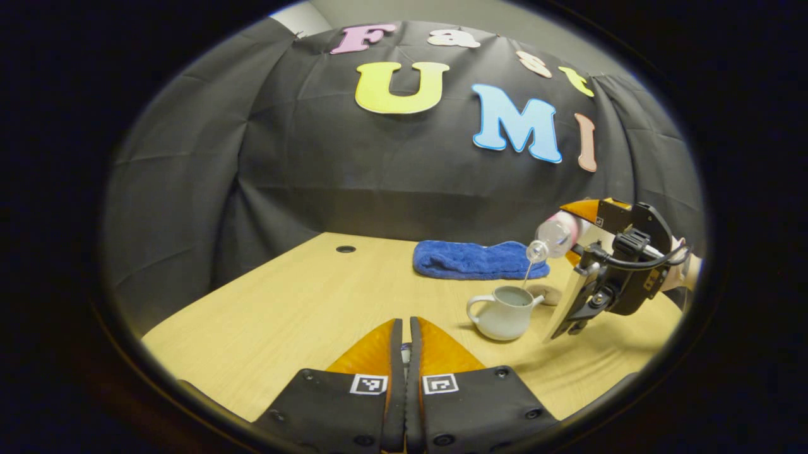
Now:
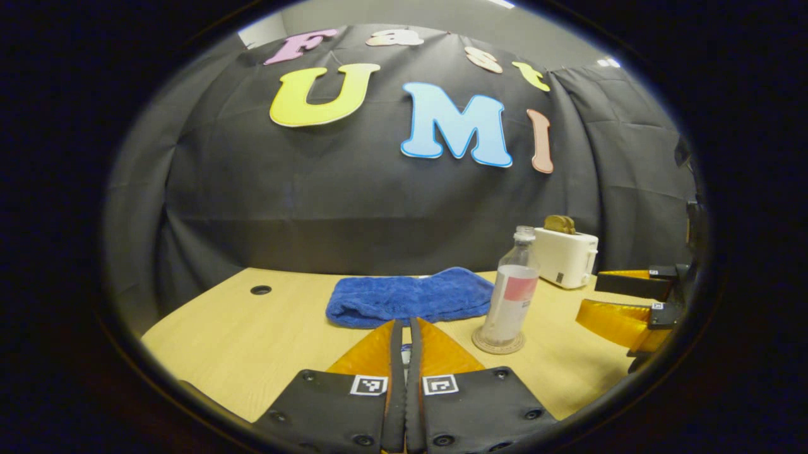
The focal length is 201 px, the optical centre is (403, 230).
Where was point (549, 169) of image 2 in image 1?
[593, 168]
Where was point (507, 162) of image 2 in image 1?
[558, 159]
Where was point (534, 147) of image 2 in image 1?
[580, 148]
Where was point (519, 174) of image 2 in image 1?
[567, 170]
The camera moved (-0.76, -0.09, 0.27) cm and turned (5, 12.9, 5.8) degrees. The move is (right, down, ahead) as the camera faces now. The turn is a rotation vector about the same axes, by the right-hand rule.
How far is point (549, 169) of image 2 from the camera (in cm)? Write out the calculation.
In image 1: (593, 168)
Lens distortion: too large to triangulate
Depth ≈ 64.8 cm
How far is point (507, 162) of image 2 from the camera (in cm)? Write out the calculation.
In image 1: (558, 159)
Lens distortion: too large to triangulate
Depth ≈ 66.1 cm
